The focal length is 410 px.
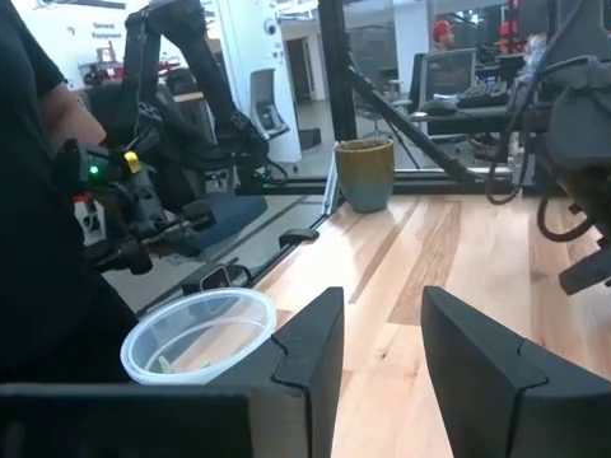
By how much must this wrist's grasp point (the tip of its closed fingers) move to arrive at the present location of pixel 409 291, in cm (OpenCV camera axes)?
(9.6, 5.2, 34.7)

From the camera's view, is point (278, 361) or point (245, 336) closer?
point (278, 361)

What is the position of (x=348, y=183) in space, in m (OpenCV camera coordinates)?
(0.073, -0.076, 0.696)

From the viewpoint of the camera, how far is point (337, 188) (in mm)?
752

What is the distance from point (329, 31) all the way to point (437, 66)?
2557 mm

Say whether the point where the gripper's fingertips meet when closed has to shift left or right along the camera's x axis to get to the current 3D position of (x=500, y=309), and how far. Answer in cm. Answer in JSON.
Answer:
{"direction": "right", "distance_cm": 17.4}

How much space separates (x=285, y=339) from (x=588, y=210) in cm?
38.4

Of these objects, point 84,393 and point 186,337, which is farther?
point 186,337

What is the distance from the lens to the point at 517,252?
49.6 centimetres

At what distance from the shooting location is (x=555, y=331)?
35.1 centimetres

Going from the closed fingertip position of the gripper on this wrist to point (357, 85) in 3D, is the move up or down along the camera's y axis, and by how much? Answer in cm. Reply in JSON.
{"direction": "up", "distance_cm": 27.8}

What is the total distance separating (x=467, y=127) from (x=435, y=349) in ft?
4.021

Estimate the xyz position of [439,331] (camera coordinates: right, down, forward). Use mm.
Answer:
(29, 22, 85)

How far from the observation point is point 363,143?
72.3 centimetres

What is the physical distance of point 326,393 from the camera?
76mm

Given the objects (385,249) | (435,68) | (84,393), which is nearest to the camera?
(84,393)

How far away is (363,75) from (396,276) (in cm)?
42.6

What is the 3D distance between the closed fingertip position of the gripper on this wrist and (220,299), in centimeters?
25.3

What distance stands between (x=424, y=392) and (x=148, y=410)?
1.049ft

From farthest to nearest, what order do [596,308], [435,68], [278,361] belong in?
[435,68] → [596,308] → [278,361]

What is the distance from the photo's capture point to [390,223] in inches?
25.80

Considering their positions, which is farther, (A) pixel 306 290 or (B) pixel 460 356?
(A) pixel 306 290

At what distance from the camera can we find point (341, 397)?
0.328m

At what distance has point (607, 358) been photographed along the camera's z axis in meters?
0.310

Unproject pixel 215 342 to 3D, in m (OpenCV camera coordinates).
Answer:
(-0.072, 0.092, 0.342)

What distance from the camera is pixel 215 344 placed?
0.341 m

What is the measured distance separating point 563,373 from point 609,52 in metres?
0.397
